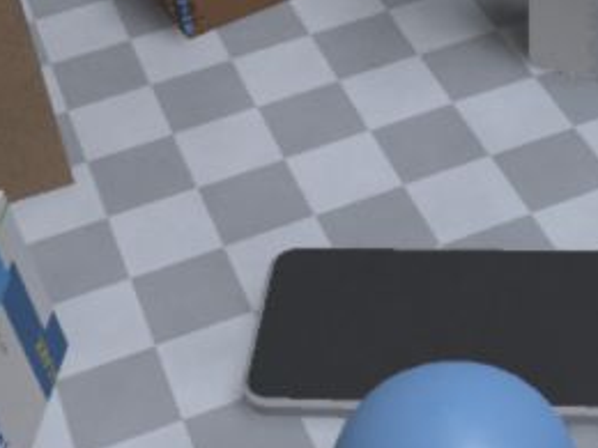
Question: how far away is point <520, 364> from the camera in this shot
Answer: 16.6 in

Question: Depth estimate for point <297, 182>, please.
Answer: 20.2 in

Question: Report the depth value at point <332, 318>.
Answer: 17.7 in

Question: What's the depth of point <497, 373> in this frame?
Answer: 13.8 in

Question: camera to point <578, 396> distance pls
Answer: 16.1 in

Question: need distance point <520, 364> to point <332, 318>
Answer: 2.7 in

